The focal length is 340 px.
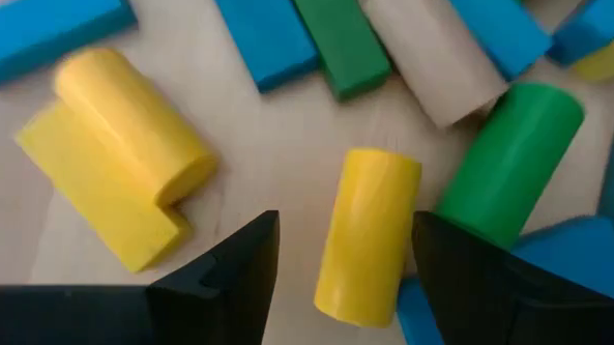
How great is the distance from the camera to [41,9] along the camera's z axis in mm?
139

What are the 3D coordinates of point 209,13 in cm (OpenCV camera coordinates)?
(-4.5, -7.3, 15.4)

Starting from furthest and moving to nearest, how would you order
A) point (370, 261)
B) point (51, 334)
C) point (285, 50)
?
point (285, 50) > point (370, 261) > point (51, 334)

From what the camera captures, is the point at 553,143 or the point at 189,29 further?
the point at 189,29

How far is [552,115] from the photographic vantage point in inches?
4.79

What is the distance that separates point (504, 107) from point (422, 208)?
51mm

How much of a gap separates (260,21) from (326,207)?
83mm

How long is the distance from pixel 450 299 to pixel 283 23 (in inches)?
4.65

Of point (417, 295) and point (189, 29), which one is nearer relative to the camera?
point (417, 295)

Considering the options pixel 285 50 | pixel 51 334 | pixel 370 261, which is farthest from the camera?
pixel 285 50

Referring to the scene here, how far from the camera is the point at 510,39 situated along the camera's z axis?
13.8cm

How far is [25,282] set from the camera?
0.14 meters

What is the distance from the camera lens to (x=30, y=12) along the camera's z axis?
0.14 metres

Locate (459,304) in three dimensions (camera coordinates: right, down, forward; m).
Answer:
(0.035, 0.030, 0.077)

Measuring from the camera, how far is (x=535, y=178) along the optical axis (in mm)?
122

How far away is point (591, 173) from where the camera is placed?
0.481 feet

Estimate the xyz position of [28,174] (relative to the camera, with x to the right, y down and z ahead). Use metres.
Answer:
(-0.123, 0.001, 0.146)

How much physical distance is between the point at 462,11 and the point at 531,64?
4.3 cm

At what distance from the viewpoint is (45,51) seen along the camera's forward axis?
142mm

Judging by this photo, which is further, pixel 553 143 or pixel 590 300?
pixel 553 143

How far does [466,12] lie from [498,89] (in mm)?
39

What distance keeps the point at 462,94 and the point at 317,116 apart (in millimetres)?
59

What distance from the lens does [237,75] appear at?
0.494 ft
